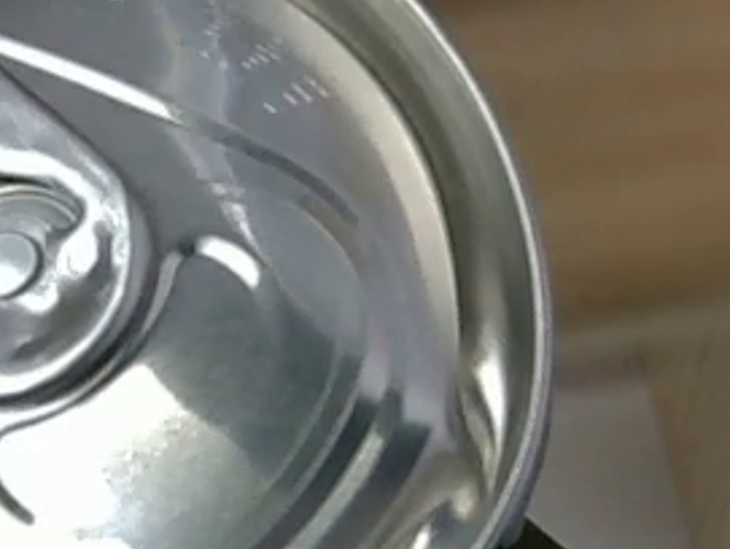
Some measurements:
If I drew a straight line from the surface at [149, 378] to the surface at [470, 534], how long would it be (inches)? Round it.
I get 1 in.
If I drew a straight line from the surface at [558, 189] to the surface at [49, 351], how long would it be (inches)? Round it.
I get 7 in.
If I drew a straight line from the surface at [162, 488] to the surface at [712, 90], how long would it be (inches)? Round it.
I get 8 in.
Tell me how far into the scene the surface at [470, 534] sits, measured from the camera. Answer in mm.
The surface at [470, 534] sits about 87 mm away.
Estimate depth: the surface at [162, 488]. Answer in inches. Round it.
Roughly 3 in from the viewpoint.
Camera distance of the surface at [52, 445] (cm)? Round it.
Close to 9 cm.
